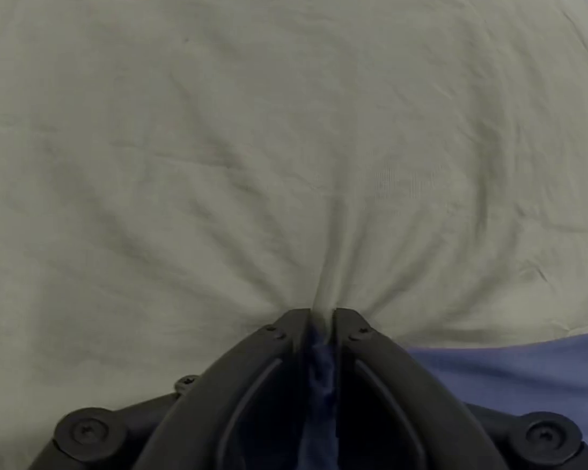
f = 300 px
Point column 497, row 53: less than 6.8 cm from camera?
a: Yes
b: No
b: No
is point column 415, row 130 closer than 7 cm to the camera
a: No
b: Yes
a: No
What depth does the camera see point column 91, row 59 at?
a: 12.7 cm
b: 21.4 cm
a: 12.7 cm
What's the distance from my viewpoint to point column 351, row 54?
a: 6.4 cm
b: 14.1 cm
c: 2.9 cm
b: 14.1 cm
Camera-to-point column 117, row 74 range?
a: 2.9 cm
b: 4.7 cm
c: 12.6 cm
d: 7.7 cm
c: 12.6 cm
